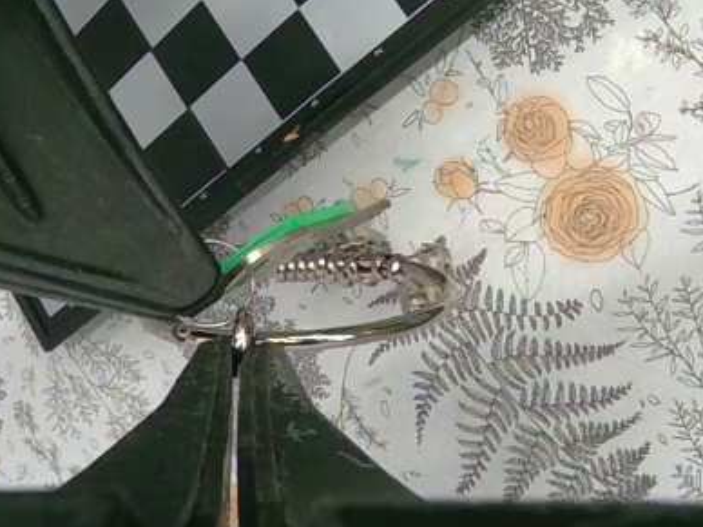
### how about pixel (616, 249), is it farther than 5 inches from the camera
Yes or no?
yes

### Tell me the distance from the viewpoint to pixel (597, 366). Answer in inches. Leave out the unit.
13.4

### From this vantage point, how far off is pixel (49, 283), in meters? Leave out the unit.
0.138

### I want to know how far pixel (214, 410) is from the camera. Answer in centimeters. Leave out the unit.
10.2

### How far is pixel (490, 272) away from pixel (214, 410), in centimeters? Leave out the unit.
26.1

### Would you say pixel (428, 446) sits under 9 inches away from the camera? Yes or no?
no

